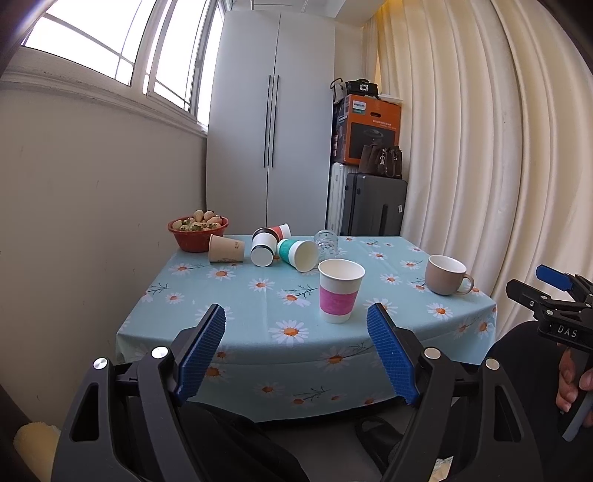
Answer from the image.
Estimate how far from the lens the tabletop near (x=282, y=297) is. Measure in mm. No need to be exact. Leave out the unit.
435
At what distance from the camera does the black-banded cup near (x=264, y=247) appear in mm? No need to be exact. Leave out the unit.
536
Which is closer to where the photo was taken from, the red cup near (x=281, y=231) or the teal cup near (x=298, y=254)?
teal cup
How far does the upright beige mug near (x=445, y=274) sit from the tabletop near (x=282, y=297) in mm? No need to be exact. Leave out the unit.
351
Distance, the tan cup near (x=225, y=248) to the pink-banded paper cup near (x=340, y=290) in mm? No need to be exact. Leave out the unit.
317
Let me know the depth of the upright beige mug near (x=445, y=274). Measure in mm. No need to be exact. Leave out the unit.
419
